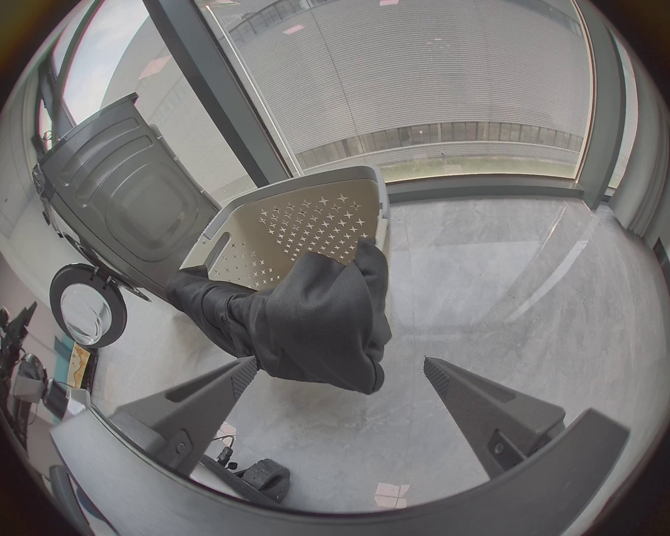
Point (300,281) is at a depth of 0.148 m.
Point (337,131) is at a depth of 0.575 m.
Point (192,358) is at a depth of 0.598 m.
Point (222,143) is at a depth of 0.625 m.
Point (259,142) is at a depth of 0.566 m.
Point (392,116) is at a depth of 0.499 m.
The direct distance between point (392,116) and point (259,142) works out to 0.489 m.
